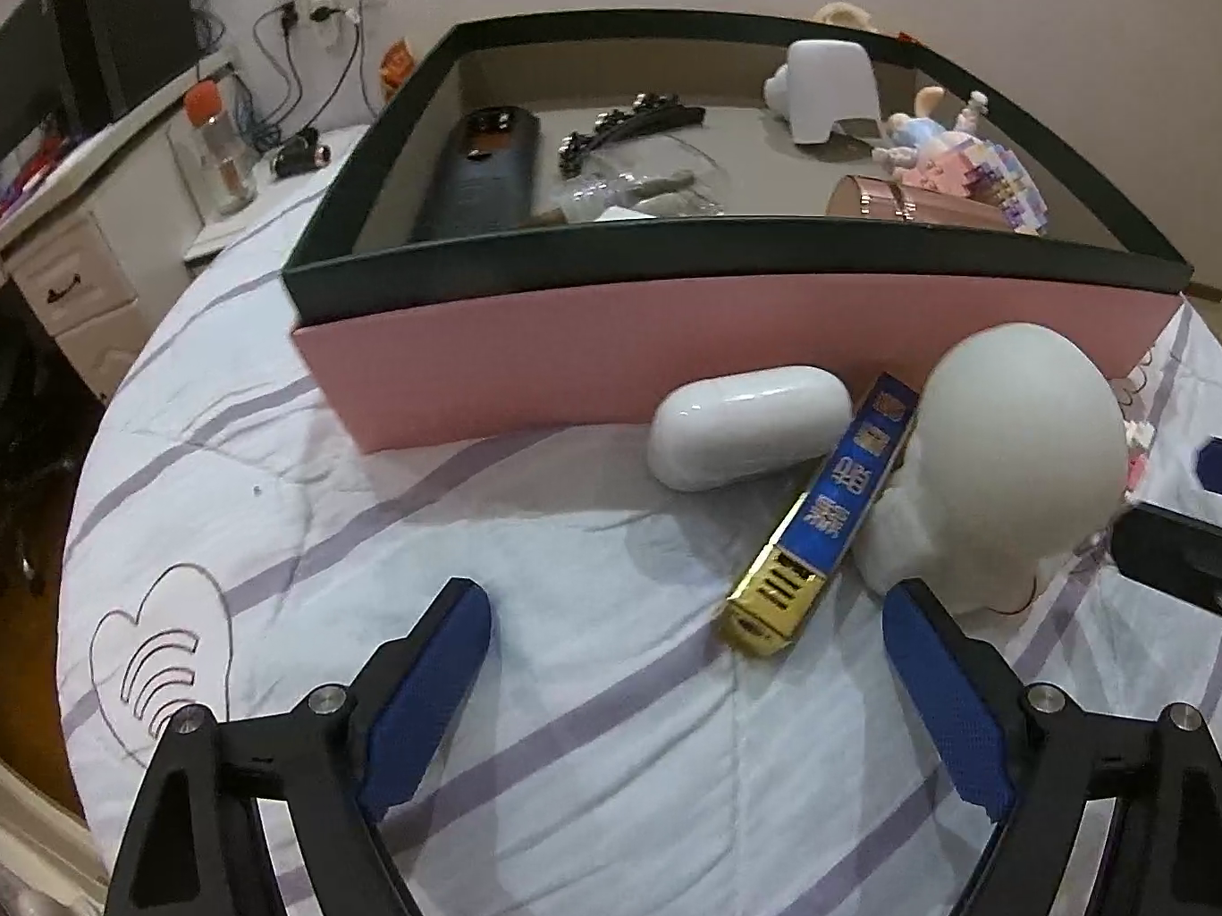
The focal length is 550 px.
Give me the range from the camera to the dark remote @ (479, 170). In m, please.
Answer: 0.185 m.
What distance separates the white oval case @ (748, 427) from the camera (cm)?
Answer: 11.0 cm.
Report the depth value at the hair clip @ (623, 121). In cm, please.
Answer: 22.0 cm.
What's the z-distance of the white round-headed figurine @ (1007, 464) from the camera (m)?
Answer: 0.079 m.
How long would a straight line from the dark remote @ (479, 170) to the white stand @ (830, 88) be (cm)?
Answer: 16.6 cm.
